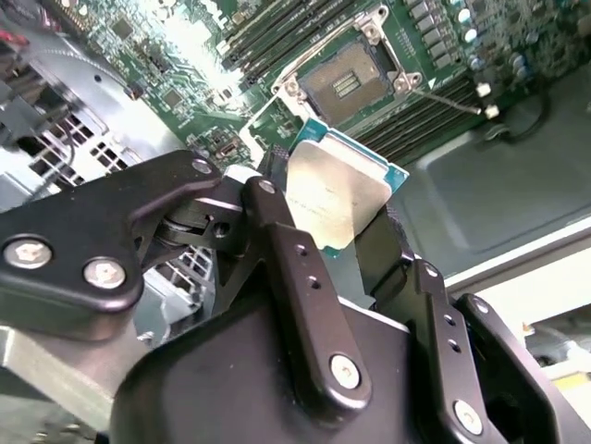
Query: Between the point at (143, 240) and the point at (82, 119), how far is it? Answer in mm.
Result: 291 mm
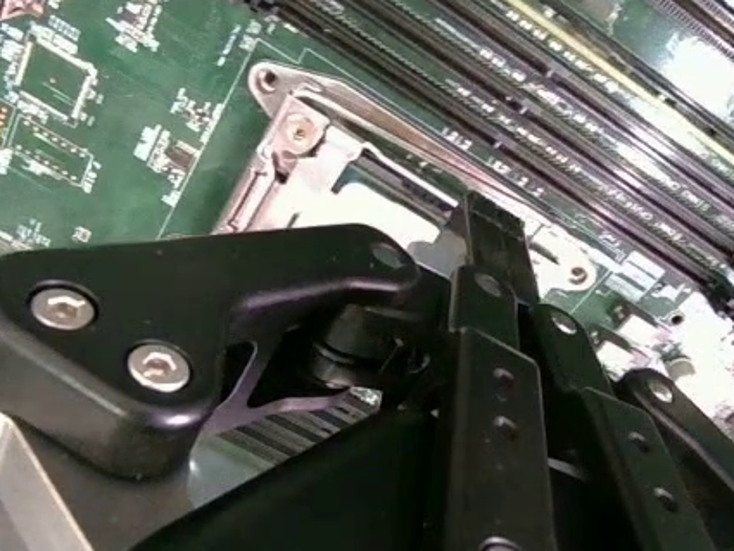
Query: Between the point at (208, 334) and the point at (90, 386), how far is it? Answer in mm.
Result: 16 mm
